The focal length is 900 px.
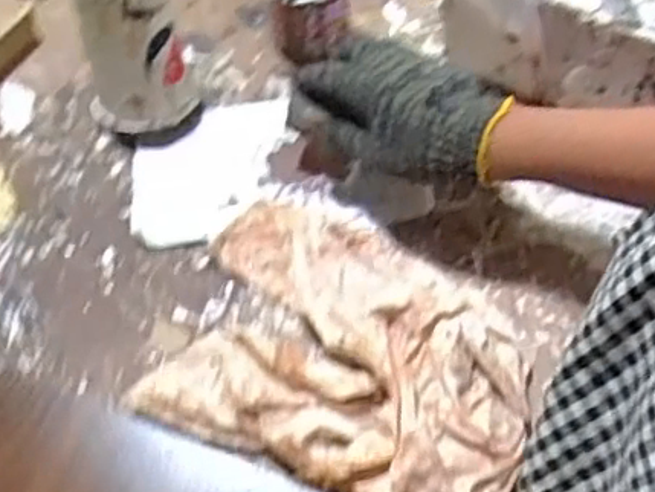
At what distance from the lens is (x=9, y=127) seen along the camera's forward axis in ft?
2.525

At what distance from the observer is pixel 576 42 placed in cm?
66.1

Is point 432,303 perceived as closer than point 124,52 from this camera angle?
Yes

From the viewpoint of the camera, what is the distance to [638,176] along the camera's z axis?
55.4 centimetres

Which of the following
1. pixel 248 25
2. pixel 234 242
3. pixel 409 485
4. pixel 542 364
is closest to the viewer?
pixel 409 485

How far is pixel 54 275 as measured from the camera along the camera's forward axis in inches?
27.01

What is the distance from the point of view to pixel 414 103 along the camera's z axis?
60.0 centimetres

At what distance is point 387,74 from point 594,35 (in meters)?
0.163

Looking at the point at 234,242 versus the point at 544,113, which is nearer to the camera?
the point at 544,113

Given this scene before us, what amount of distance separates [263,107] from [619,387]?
46.5cm

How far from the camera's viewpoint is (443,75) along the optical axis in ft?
2.002

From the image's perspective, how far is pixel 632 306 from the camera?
330 mm

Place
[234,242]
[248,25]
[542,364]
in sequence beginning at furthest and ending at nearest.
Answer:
[248,25]
[234,242]
[542,364]

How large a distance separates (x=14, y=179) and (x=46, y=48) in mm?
149

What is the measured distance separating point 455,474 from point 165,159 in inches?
13.50

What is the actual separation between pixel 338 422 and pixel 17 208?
0.321 metres

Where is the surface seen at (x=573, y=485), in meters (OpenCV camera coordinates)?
(0.104, 0.101, 0.373)

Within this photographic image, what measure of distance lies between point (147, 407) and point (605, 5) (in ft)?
1.382

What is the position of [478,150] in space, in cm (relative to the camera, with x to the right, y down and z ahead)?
(9.8, -6.2, 58.2)

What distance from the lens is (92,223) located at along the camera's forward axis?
70.6 centimetres

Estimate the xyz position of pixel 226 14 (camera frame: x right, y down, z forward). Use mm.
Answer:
(-91, -211, 832)

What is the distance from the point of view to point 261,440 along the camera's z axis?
0.583 meters
